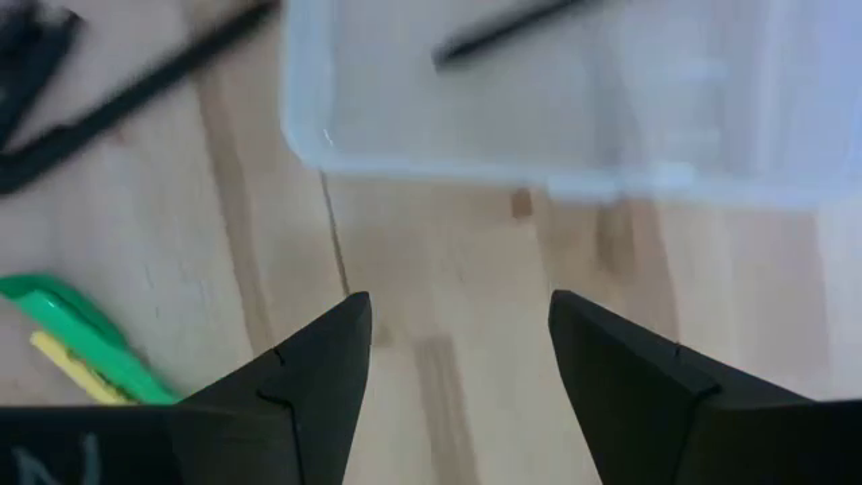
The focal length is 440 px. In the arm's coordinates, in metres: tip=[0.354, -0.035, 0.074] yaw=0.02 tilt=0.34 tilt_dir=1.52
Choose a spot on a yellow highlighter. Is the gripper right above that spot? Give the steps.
Yellow highlighter: at (90, 383)
Going straight down, the gripper lands at: (448, 278)
Error right in the image ≈ -0.147 m
Error up in the image ≈ -0.042 m
Image right, in the arm's axes = (cos(yaw), sin(yaw)) = (cos(0.02), sin(0.02)) = (1.000, 0.020)
Image up, in the arm's axes = (-sin(yaw), cos(yaw)) = (-0.020, 1.000)
Move = error right · image right + error up · image up = -0.147 · (1.000, 0.020) + (-0.042) · (-0.020, 1.000) = (-0.146, -0.045) m
Target = tip + move = (0.354, -0.035) + (-0.146, -0.045) = (0.208, -0.080) m
Distance to move = √((-0.146)² + (-0.045)²) = 0.153 m
Lined up (within 0.02 m)? 0.153 ≥ 0.02, so no
